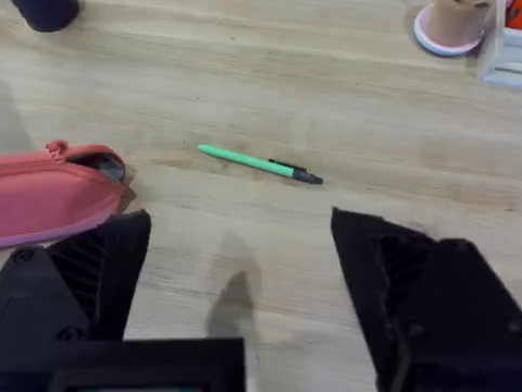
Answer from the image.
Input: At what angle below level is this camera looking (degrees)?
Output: 70
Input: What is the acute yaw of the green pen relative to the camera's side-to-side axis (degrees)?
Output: 18
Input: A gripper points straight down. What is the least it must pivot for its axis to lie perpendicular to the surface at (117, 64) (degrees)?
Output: 0
